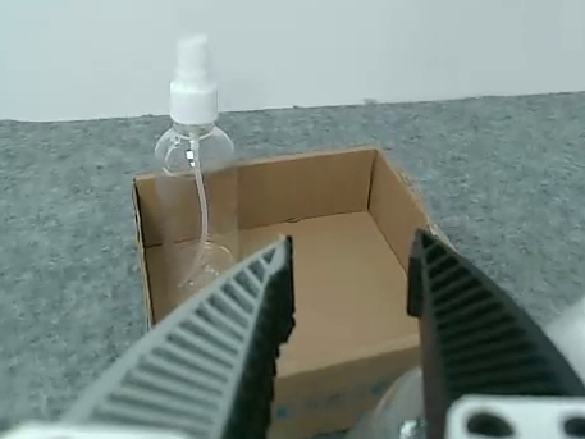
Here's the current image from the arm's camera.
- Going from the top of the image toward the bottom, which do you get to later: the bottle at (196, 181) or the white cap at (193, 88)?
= the bottle
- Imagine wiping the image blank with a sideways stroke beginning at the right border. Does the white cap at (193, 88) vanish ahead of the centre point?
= no
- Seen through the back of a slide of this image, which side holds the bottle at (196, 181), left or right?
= right
